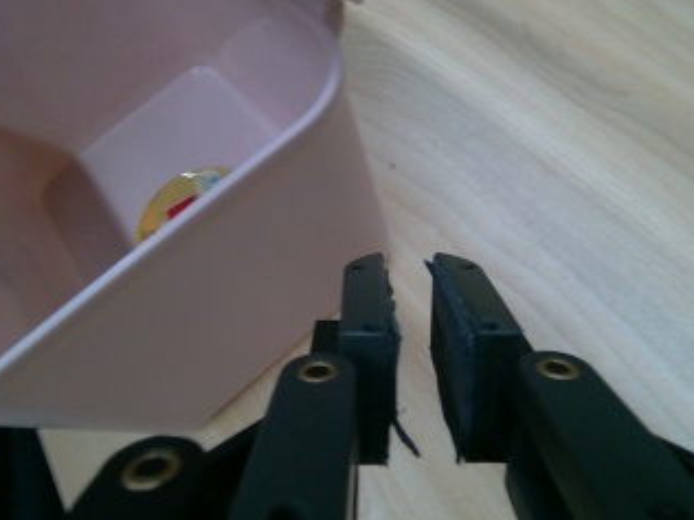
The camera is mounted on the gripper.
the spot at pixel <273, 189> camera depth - 5.5 inches.
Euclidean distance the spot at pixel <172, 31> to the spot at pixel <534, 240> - 10.0 inches.
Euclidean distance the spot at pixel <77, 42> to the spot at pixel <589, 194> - 11.6 inches.
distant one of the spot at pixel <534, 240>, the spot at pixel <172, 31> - The spot at pixel <172, 31>.
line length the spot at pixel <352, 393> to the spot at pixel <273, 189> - 3.4 inches.
